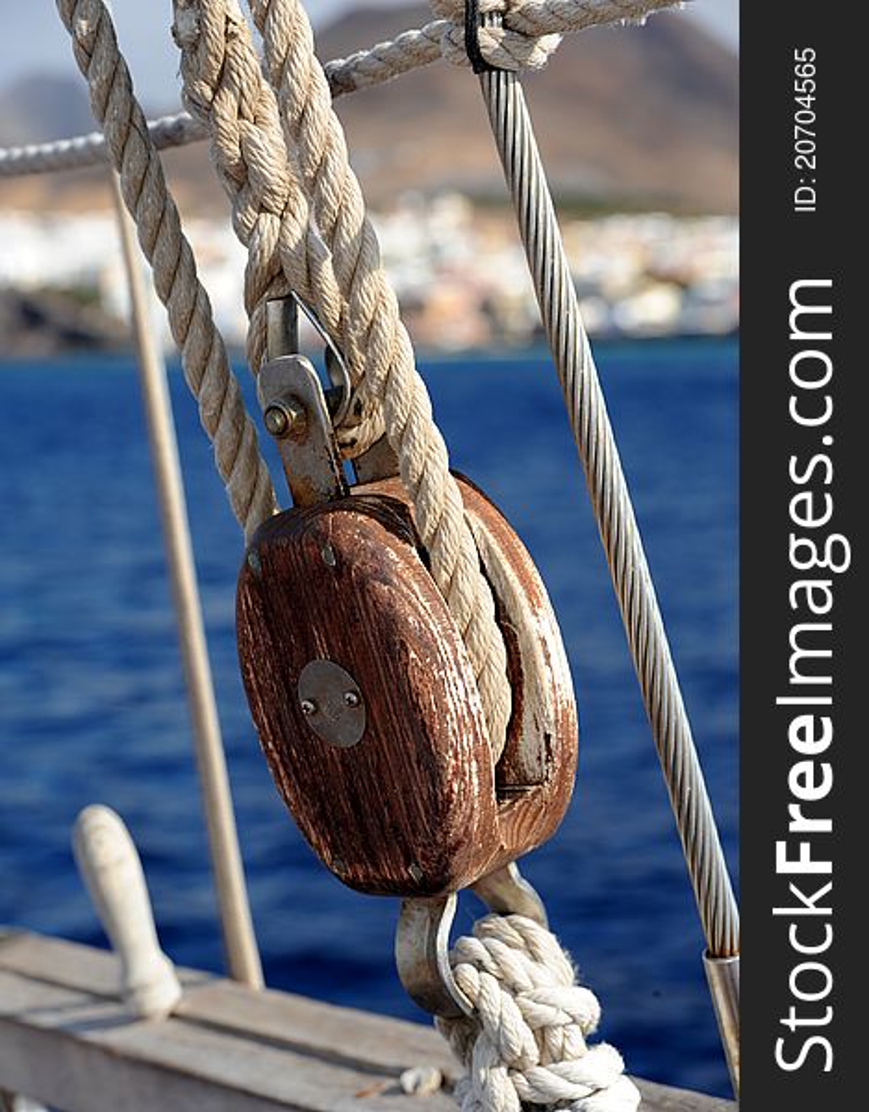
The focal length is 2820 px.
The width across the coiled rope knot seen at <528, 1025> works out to 0.07 m.
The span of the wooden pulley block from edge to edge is 0.14 m.
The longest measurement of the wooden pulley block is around 0.24 m.
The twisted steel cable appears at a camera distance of 1.24 m.
